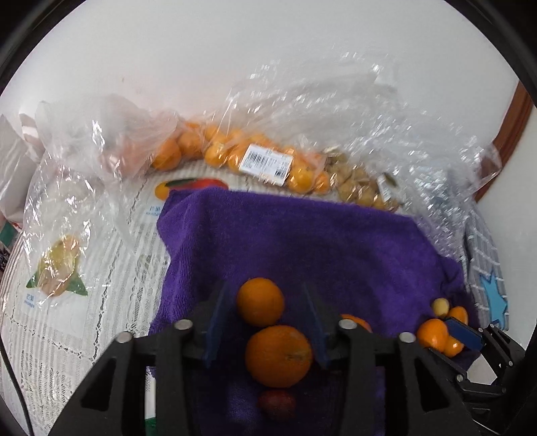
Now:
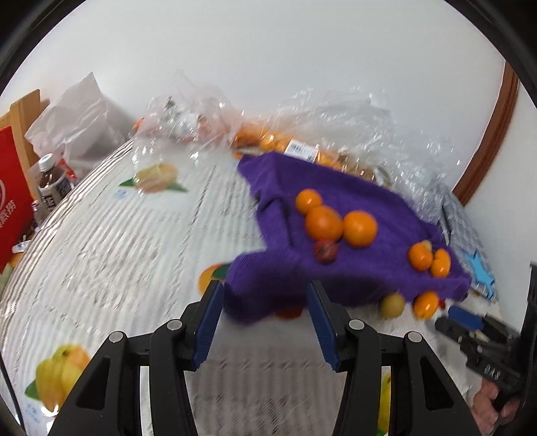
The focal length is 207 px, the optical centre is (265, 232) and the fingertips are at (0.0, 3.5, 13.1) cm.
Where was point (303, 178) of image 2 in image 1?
[257, 228]
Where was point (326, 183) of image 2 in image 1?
[303, 223]
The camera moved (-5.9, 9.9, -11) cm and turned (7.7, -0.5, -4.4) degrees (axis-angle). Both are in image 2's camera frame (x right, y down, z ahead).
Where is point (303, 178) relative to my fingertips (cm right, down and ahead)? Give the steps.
Match in image 1: (257, 228)
Lens distortion: small
Without the rotation = (257, 228) rotated by (-7.7, 0.5, 4.4) degrees = (258, 255)
Shift in y = 255 − 178 = 77 px
Pixels from centre = 255 − 232 = 23 px
Depth = (focal length × move down − pixels from centre × move ahead) / shift = (207 × 9.9 − 23 × (-11)) / 77 = (2049.3 − (-253)) / 77 = 2302.3 / 77 = 29.9 cm
Right of the camera ≈ 5.6 cm
Down from the camera ≈ -8.1 cm
Offset = (right, down, depth) − fingertips = (5.6, -8.1, 29.9) − (0.0, 3.5, 13.1) = (5.6, -11.6, 16.8) cm
Is that point where the fingertips would close? no
